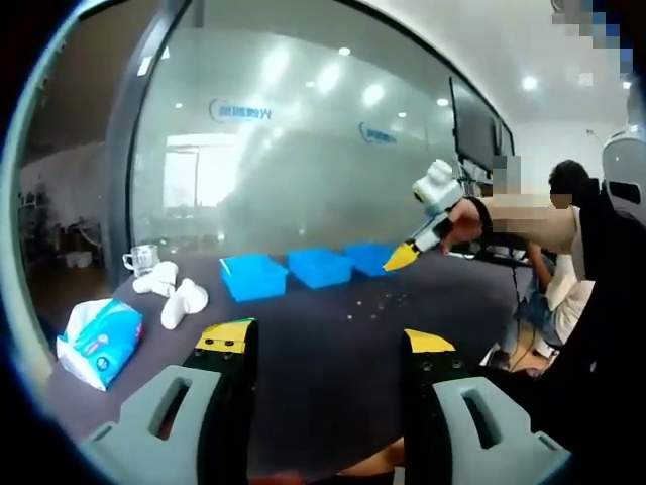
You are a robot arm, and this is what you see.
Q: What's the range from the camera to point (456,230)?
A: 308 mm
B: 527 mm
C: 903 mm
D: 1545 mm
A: A
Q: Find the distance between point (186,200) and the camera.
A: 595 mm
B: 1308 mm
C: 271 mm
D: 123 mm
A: A
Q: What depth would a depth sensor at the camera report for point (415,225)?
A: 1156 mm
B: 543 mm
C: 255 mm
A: A
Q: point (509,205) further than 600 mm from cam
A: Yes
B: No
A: B
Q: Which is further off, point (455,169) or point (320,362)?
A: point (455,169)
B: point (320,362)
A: A
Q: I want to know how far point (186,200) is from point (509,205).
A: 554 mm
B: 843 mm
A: B
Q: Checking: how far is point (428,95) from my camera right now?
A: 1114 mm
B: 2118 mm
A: A
